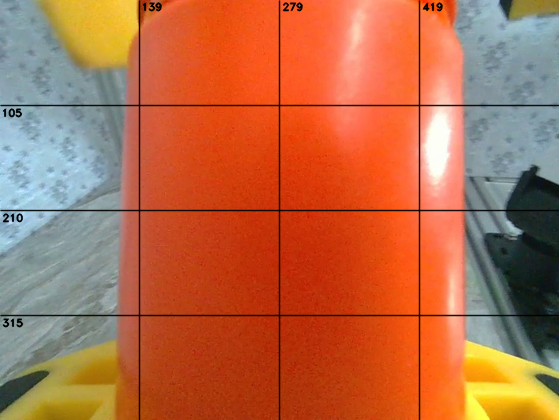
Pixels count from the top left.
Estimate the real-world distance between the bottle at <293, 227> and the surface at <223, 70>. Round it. It comes to 2 centimetres.
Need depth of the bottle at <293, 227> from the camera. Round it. Its depth is about 5 centimetres.
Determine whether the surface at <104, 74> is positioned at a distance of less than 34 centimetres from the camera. No
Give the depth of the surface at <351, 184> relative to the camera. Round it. It's roughly 5 centimetres from the lens.
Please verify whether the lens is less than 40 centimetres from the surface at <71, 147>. No
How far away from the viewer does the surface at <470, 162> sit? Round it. Roughly 68 centimetres.
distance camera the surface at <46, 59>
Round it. 62 centimetres or so.
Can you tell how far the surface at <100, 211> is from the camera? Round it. 65 centimetres or so.
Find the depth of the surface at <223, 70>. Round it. Close to 5 centimetres.
